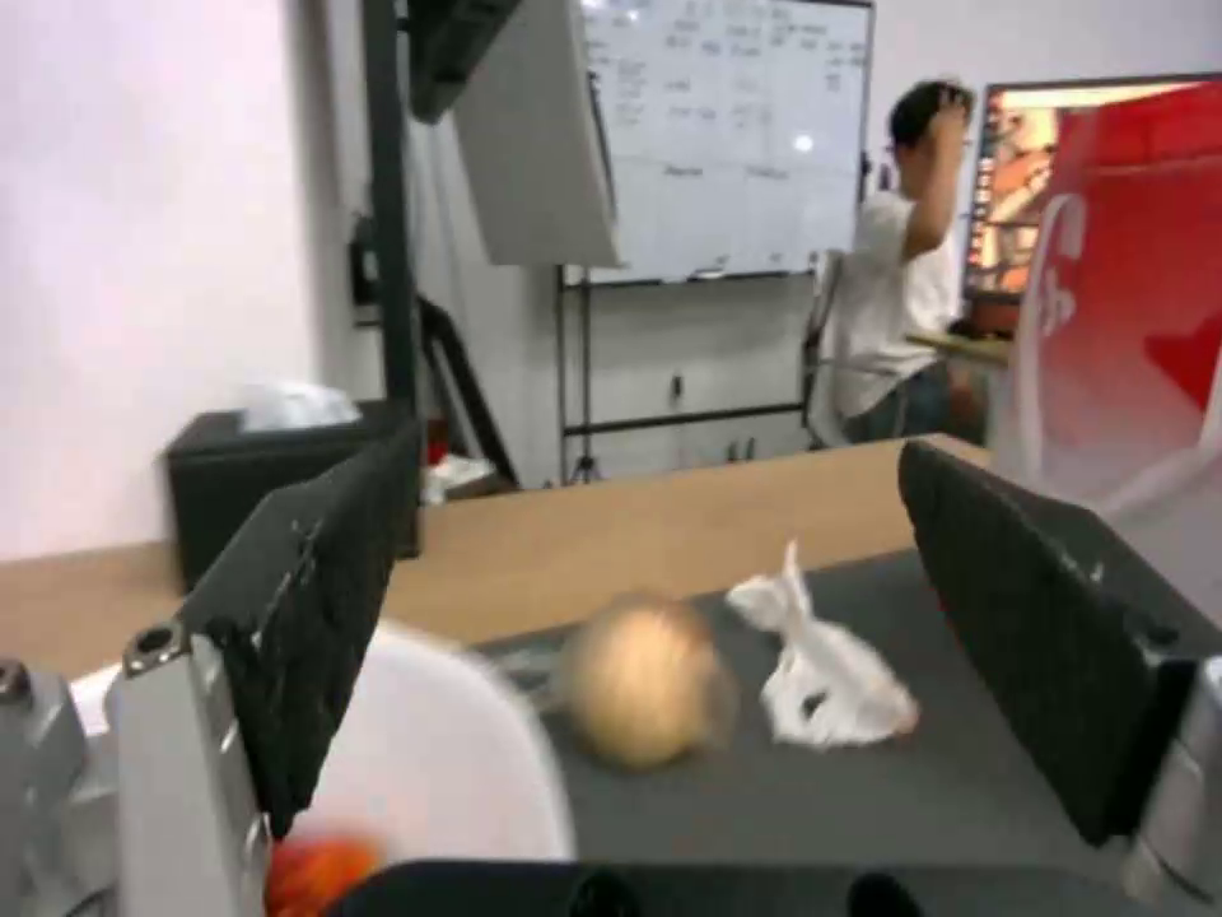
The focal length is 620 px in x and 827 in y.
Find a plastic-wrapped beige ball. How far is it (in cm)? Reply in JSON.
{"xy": [647, 689], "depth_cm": 33.5}
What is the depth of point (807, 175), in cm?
321.3
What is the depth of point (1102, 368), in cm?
34.0
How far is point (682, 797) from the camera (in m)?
0.329
